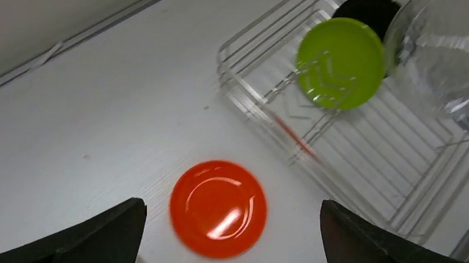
For a two-finger grasp, how wide is the orange plate at 218,203 (centimeters)? Return JSON.
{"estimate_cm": 15.0}
If I drew a straight line from the lime green plate at 340,53 to the dish rack at 392,163, how long would it be (centimeters)? Return JSON.
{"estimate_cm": 22.7}
